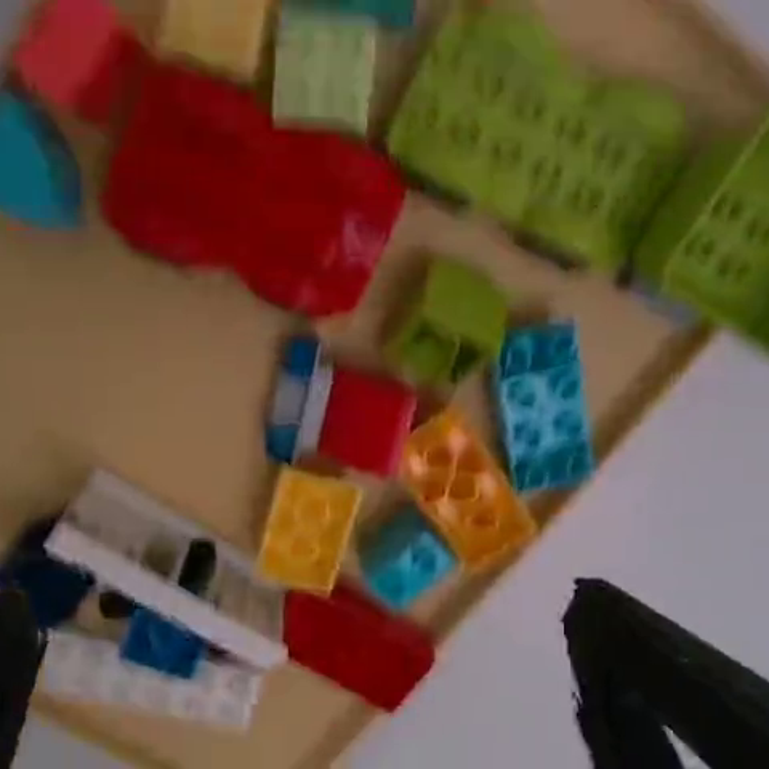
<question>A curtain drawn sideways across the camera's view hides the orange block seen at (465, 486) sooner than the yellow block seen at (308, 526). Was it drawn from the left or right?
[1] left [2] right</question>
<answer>[2]</answer>
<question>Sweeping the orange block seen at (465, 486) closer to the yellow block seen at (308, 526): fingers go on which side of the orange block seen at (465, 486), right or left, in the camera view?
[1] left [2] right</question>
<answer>[2]</answer>
